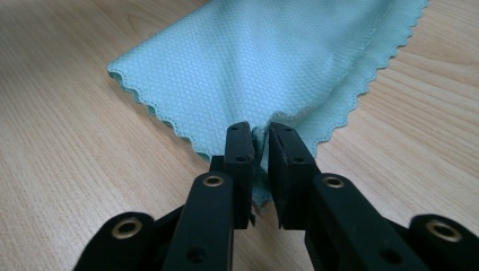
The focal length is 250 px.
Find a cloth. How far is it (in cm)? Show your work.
Position in the image: (260, 61)
Endpoints: (114, 78), (374, 78)
Apparent span = 374 − 114 = 260 px
True span ≈ 15.1 cm
Distance from the camera = focal length × true span ÷ apparent span = 250 × 15.1 ÷ 260 = 14.5 cm
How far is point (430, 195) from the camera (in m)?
0.107
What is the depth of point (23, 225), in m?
0.104
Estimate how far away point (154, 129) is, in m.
0.127
